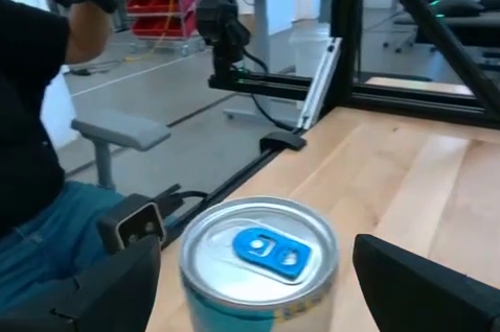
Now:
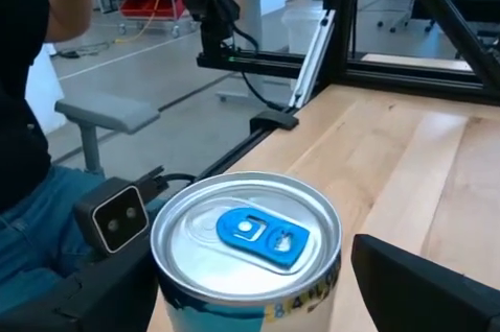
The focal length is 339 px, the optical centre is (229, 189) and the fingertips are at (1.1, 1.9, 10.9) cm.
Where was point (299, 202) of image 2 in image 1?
[304, 223]
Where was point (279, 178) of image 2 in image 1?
[286, 201]
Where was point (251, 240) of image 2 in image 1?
[262, 256]
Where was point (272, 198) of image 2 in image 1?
[280, 219]
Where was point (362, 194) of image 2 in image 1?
[367, 213]
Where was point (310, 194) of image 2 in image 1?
[312, 217]
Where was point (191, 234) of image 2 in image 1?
[212, 250]
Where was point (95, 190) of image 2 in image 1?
[117, 206]
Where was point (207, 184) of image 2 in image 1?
[224, 206]
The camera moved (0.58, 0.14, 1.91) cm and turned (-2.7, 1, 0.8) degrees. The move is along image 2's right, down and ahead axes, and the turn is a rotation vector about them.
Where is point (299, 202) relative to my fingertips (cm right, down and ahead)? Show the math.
In image 1: (304, 223)
Lens distortion: small
Corrected for the turn = (304, 223) rotated by (2.7, -1, -0.8) degrees = (298, 206)
Shift in y = 206 − 202 = 4 px, too small to triangulate
Depth by eye ≈ 10.2 cm
Right of the camera = (x − centre x) × depth ÷ focal length = (299 − 229) × 10.2 ÷ 339 = 2.1 cm
Down from the camera = (y − centre y) × depth ÷ focal length = (202 − 189) × 10.2 ÷ 339 = 0.4 cm
From the fingertips = (right, down, depth) − fingertips = (2.1, 0.4, 10.2) − (1.1, 1.9, 10.9) = (1.0, -1.5, -0.7) cm
If I closed now, would that point be between the fingertips? maybe
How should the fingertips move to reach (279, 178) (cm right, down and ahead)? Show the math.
In image 1: (286, 201)
Lens distortion: small
Corrected for the turn = (286, 201) rotated by (2.7, -1, -0.8) degrees = (280, 184)
Shift in y = 184 − 178 = 6 px, too small to triangulate
Depth by eye ≈ 10.9 cm
Right of the camera = (x − centre x) × depth ÷ focal length = (279 − 229) × 10.9 ÷ 339 = 1.6 cm
Down from the camera = (y − centre y) × depth ÷ focal length = (178 − 189) × 10.9 ÷ 339 = -0.4 cm
From the fingertips = (right, down, depth) − fingertips = (1.6, -0.4, 10.9) − (1.1, 1.9, 10.9) = (0.5, -2.3, 0.0) cm
If I closed now, would that point be between the fingertips? no
